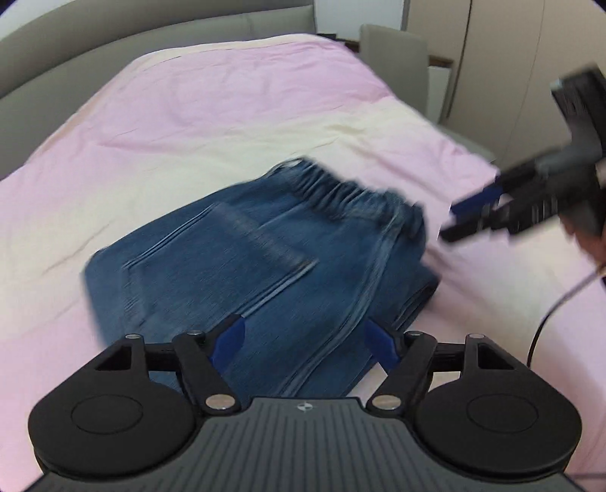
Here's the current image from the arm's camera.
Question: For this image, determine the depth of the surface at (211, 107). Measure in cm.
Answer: 47.9cm

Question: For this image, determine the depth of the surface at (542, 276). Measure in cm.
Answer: 28.6cm

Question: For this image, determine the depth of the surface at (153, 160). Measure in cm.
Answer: 39.3cm

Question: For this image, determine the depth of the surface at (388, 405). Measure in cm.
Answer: 5.8cm

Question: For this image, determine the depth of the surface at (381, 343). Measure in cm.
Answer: 10.8cm

